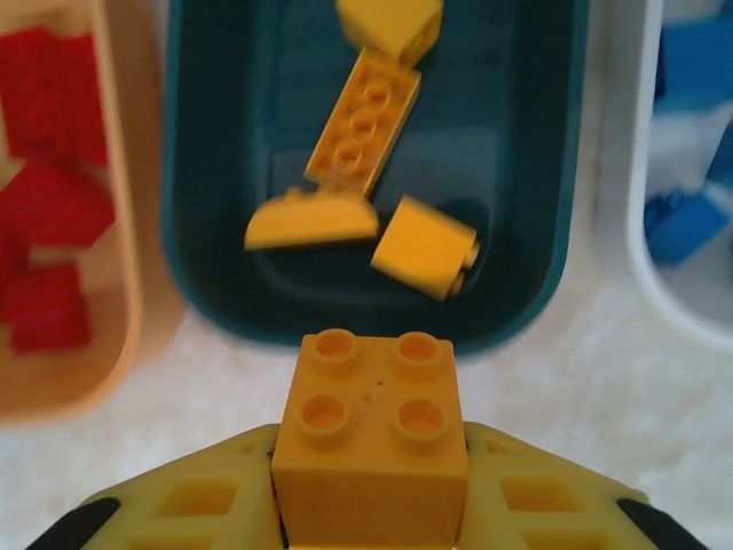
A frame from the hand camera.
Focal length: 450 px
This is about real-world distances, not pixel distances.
point-to-point distance point [5, 375]–point [204, 88]: 195 millimeters
straight-line distance point [485, 237] to point [219, 50]: 161 millimeters
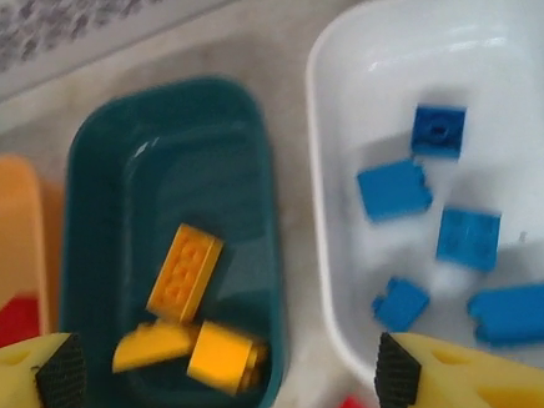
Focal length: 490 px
point-to-point distance point [21, 82]–point [102, 330]: 290 millimeters
straight-line distance point [436, 321] to point [235, 36]: 284 millimeters
